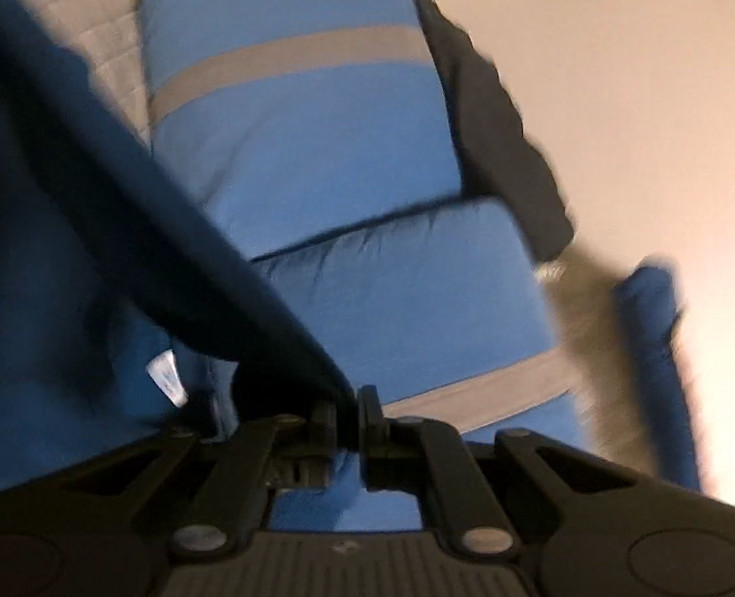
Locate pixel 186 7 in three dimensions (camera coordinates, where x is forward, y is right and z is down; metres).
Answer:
(0.433, -0.191, -0.311)

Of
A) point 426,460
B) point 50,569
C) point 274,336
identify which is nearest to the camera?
point 50,569

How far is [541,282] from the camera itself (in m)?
0.457

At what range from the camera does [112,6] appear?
0.429 m

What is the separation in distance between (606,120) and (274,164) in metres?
0.579

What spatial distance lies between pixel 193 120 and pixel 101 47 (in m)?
0.138

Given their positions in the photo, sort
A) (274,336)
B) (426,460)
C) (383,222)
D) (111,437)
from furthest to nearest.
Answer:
(383,222) > (111,437) > (274,336) > (426,460)

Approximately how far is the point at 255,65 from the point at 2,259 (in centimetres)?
30.4

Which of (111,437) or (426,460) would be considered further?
(111,437)

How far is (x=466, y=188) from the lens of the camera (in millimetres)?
480

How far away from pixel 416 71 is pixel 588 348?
0.351 m

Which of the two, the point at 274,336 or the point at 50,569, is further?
the point at 274,336

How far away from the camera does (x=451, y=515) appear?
0.206ft

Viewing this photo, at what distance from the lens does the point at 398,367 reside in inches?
15.78

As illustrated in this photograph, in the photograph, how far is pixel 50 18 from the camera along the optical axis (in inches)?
13.05

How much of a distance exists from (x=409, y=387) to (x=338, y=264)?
0.395 ft

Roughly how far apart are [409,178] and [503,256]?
0.381 feet

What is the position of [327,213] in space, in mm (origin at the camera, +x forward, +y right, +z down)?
(442, -36, -77)

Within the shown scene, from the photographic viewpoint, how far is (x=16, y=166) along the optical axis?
219 millimetres

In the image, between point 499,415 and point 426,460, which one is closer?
point 426,460

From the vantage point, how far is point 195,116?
1.409 feet

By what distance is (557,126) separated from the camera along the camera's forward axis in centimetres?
72.6

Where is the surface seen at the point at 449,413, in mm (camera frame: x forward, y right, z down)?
(393, 68, 94)
